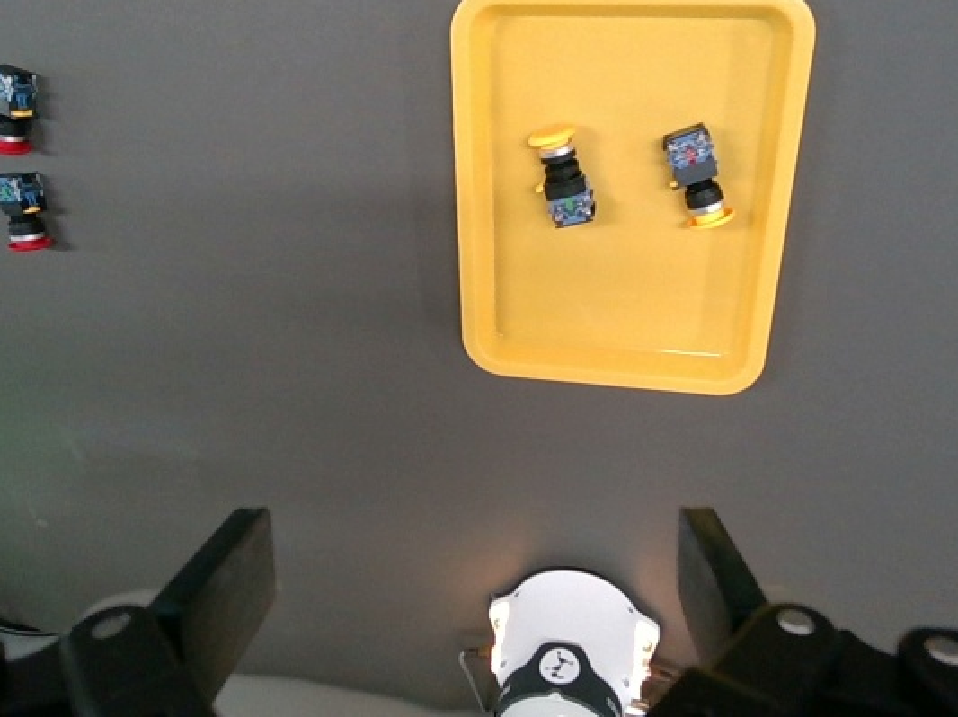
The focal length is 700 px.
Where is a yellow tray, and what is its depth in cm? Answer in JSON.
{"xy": [633, 299], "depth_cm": 61.9}
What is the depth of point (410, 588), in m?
0.813
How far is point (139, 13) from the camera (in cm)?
60.6
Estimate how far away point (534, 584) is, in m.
0.754
